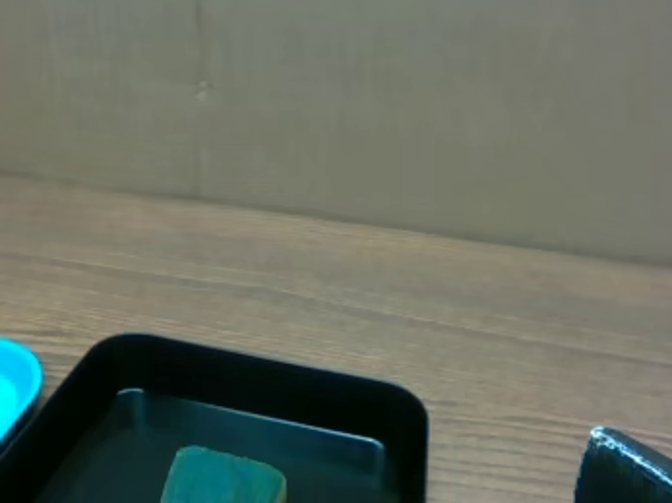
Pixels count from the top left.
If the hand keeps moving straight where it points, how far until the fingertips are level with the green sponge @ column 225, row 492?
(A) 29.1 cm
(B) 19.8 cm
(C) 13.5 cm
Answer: C
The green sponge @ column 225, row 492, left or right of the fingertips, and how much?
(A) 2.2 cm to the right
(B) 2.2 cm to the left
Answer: B
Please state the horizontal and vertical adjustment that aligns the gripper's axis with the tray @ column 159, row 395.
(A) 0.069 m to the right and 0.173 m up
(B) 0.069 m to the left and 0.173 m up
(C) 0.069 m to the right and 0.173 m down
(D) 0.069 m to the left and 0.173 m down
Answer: D
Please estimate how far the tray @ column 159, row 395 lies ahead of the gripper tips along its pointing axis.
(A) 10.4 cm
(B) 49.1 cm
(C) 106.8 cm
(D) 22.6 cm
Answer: D
